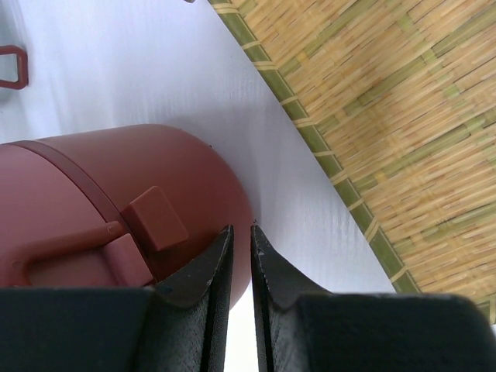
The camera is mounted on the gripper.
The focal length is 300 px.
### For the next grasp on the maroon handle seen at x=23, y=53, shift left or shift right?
To grasp the maroon handle seen at x=23, y=53, the jaws have to slide left.

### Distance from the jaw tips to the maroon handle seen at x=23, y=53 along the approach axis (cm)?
The forward offset of the maroon handle seen at x=23, y=53 from the gripper's fingertips along the gripper's pointing direction is 18.5 centimetres.

